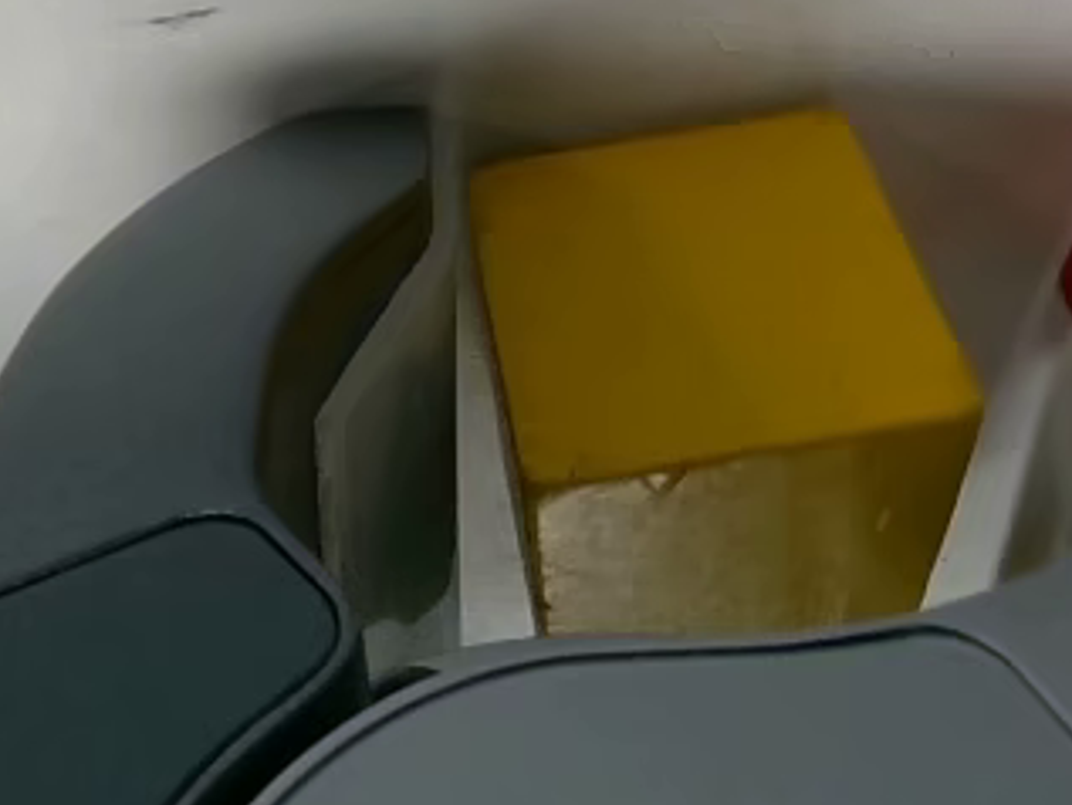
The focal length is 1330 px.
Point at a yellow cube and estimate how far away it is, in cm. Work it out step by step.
Location: (715, 289)
Edges: (505, 416), (959, 343)
Apparent size = sqrt((959 - 505)^2 + (416 - 343)^2) = 460 px
Actual size ≈ 3.8 cm
Depth = focal length * actual size / apparent size = 1330 * 3.8 / 460 = 11.0 cm
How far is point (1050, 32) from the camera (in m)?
0.126
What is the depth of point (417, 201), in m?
0.107
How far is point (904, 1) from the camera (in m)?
0.122
